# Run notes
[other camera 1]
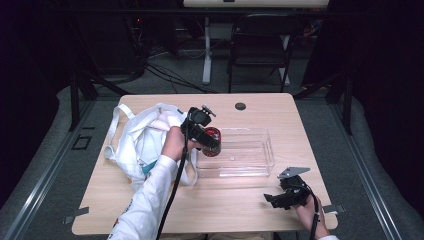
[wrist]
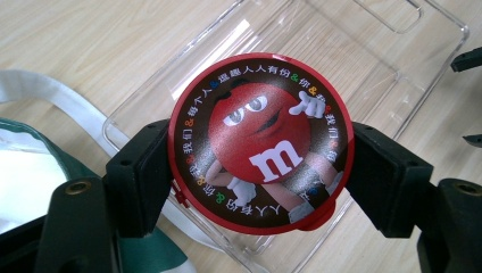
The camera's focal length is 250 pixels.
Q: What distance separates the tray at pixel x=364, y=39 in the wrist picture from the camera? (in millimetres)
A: 285 millimeters
